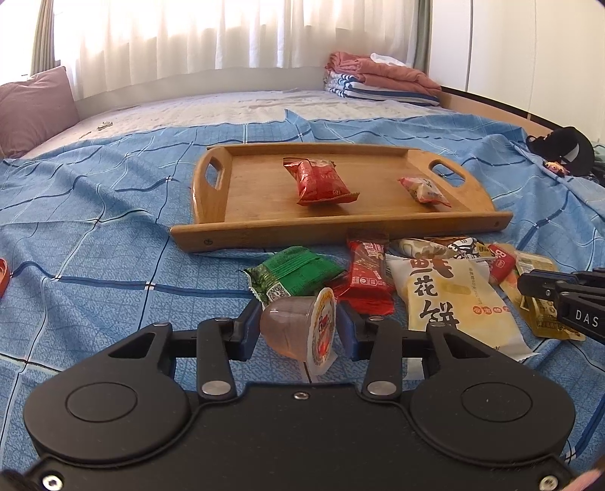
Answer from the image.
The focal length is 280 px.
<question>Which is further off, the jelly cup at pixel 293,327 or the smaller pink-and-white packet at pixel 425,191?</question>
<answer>The smaller pink-and-white packet, it's more distant.</answer>
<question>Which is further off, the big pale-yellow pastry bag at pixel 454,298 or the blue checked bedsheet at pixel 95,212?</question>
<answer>The blue checked bedsheet, it's more distant.</answer>
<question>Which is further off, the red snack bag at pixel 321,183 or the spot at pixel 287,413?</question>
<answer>The red snack bag at pixel 321,183, it's more distant.</answer>
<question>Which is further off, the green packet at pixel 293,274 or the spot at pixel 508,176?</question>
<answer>The spot at pixel 508,176, it's more distant.</answer>
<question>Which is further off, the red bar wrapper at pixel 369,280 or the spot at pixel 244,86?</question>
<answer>The spot at pixel 244,86, it's more distant.</answer>
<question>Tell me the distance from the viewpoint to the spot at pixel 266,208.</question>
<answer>About 11.5 in.</answer>
